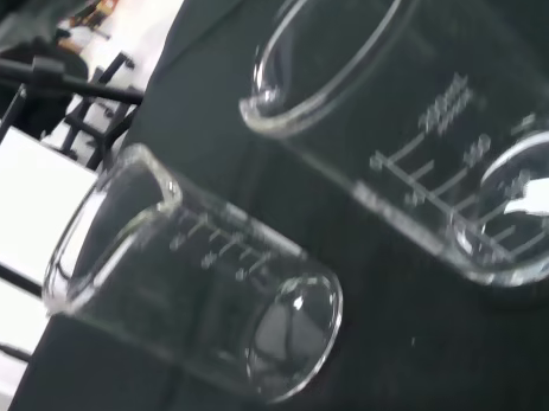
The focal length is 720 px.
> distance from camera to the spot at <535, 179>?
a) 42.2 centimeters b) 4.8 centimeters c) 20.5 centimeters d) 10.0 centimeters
c
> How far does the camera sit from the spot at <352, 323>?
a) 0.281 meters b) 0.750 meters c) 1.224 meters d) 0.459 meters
a
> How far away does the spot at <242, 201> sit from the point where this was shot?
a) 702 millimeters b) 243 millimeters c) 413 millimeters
c
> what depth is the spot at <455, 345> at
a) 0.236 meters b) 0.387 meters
a
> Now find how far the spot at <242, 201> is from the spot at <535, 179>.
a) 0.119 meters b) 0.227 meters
b
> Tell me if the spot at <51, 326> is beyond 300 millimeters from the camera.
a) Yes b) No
a
